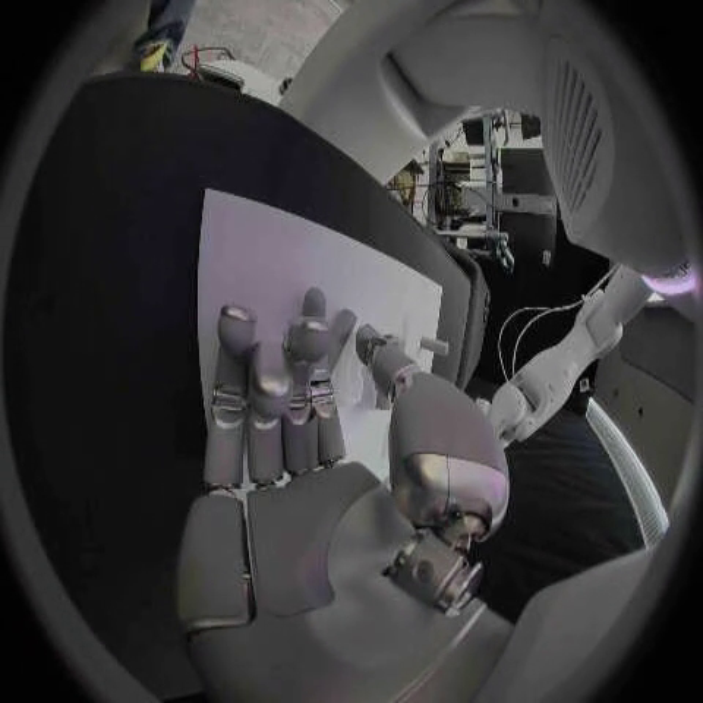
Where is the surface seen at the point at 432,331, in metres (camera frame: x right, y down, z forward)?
(0.161, -0.028, 0.346)

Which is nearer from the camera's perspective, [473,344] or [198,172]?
[198,172]

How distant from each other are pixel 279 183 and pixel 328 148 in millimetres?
55

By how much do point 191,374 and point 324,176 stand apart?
5.55 inches

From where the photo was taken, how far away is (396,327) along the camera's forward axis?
231 mm

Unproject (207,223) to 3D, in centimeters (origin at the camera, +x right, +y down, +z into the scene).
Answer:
(-7.3, -5.3, 8.0)

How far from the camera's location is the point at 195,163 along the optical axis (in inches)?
2.63

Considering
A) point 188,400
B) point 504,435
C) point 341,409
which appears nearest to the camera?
point 188,400

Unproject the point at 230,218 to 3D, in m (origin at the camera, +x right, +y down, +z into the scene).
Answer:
(-0.063, -0.058, 0.088)

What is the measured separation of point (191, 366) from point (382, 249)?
0.606 feet

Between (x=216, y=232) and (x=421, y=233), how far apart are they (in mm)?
261

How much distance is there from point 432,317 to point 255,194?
0.318 m

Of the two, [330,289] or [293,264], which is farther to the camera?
[330,289]

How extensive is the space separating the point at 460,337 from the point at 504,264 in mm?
911

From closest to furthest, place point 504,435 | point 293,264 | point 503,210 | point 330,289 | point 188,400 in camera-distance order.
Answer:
1. point 188,400
2. point 293,264
3. point 330,289
4. point 504,435
5. point 503,210

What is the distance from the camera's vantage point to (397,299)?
225 millimetres

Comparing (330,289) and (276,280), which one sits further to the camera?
(330,289)

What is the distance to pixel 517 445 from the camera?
3.772ft

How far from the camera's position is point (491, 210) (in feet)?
2.664

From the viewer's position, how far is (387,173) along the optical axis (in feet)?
0.882

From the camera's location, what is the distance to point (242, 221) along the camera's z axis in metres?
0.093

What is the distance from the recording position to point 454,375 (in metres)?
0.636

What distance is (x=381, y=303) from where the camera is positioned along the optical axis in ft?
0.659
